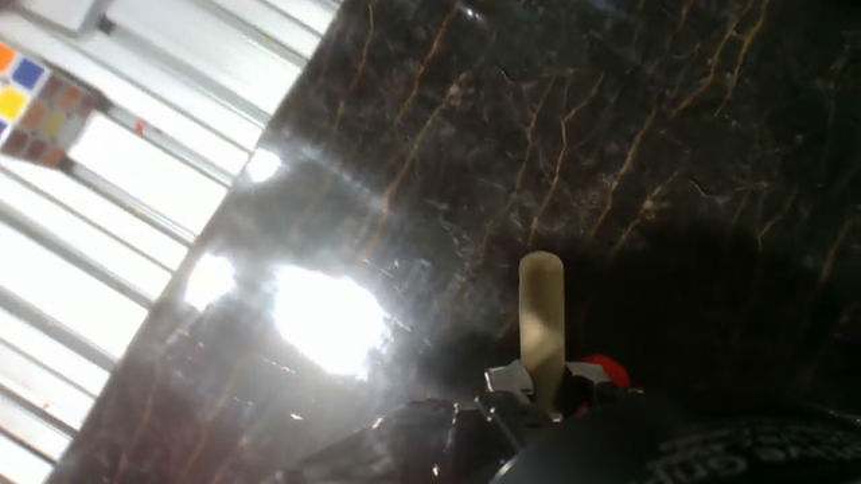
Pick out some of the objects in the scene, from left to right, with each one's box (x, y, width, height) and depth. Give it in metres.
colorful checkered box: [0, 43, 96, 125], 0.357 m
red round object: [578, 355, 54, 34], 0.372 m

